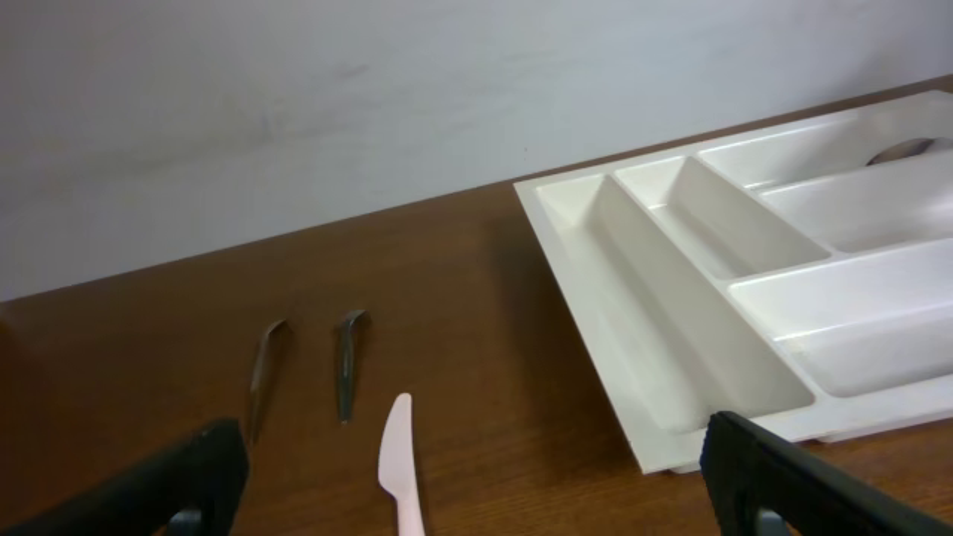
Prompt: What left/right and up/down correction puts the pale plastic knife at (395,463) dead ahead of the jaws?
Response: Relative to where the gripper currently aims, the pale plastic knife at (395,463) lies 5.0 cm to the left and 16.1 cm down.

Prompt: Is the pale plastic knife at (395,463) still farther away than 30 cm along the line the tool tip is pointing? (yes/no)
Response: No.

